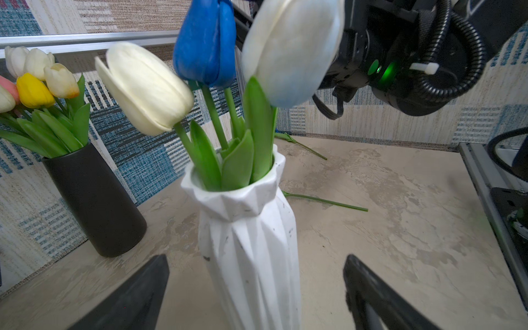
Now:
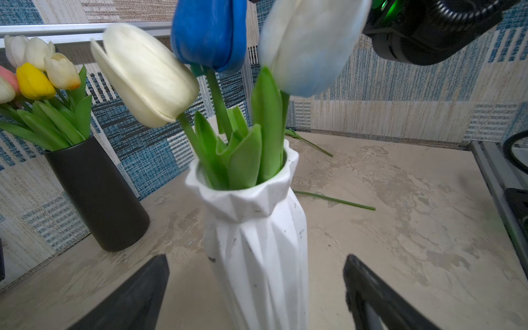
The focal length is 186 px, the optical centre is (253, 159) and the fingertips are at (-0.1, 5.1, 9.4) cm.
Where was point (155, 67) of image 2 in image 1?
[153, 82]
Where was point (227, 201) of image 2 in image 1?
[218, 202]
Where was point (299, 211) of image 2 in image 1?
[288, 211]
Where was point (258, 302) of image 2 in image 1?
[251, 297]
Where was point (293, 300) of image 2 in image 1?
[284, 296]
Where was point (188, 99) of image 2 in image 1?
[183, 110]
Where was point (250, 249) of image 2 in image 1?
[242, 246]
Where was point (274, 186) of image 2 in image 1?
[261, 187]
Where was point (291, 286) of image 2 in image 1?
[282, 282]
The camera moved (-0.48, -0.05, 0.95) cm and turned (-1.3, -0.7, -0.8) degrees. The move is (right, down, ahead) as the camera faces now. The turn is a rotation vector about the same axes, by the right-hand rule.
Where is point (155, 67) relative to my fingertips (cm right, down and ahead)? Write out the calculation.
Same point in image 1: (153, 82)
Lens distortion: small
Corrected for the turn = (153, 82) rotated by (1.3, 0.7, 0.8) degrees = (156, 76)
Disparity in y = 76 − 67 = 9 px, too small to triangulate
Estimated depth ≈ 8.4 cm
Right of the camera ≈ -4.5 cm
Down from the camera ≈ -3.9 cm
From the fingertips = (right, down, depth) − fingertips = (-4.5, -3.9, 8.4) − (-0.1, 5.1, 9.4) = (-4.4, -9.0, -1.0) cm
If I closed now, would that point be between the fingertips? no
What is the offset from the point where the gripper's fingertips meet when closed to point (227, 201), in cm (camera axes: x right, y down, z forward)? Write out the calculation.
Same point in image 1: (218, 202)
Lens distortion: small
Corrected for the turn = (218, 202) rotated by (1.3, 0.7, 0.8) degrees = (220, 197)
Disparity in x = 220 − 227 = -7 px, too small to triangulate
Estimated depth ≈ 9.5 cm
Right of the camera ≈ -1.4 cm
Down from the camera ≈ 2.0 cm
From the fingertips = (right, down, depth) − fingertips = (-1.4, 2.0, 9.5) − (-0.1, 5.1, 9.4) = (-1.3, -3.1, 0.1) cm
If I closed now, would that point be between the fingertips? no
